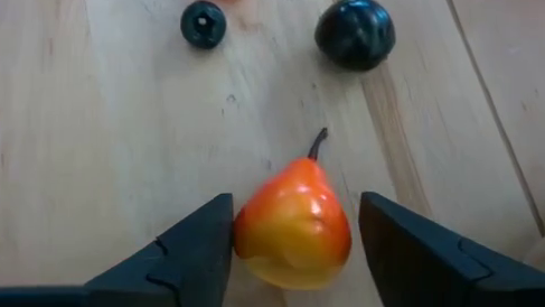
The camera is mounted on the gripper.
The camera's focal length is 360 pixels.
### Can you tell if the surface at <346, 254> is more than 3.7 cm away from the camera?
yes

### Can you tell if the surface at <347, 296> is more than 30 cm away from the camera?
no

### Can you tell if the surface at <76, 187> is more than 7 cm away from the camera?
yes

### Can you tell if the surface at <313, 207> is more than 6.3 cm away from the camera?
yes

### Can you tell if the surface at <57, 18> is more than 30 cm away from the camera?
no

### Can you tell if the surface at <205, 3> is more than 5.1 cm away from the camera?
yes

